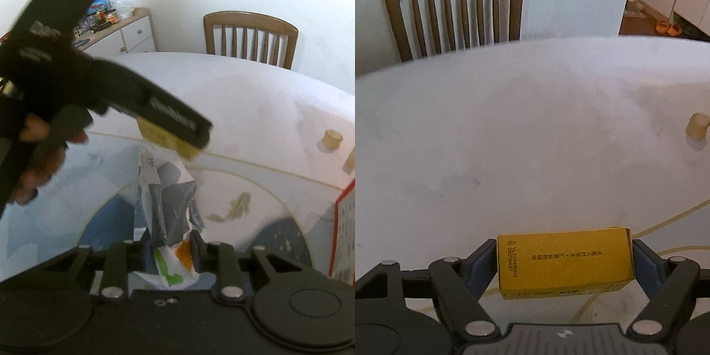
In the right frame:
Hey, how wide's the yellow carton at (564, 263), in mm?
Around 32 millimetres, I'd say.
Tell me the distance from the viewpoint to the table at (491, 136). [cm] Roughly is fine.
26 centimetres.
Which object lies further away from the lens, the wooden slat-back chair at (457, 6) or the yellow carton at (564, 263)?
It would be the wooden slat-back chair.
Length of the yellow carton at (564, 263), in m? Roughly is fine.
Maybe 0.07 metres.
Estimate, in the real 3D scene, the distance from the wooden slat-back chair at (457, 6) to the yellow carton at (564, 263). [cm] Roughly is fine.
Looks like 97 centimetres.
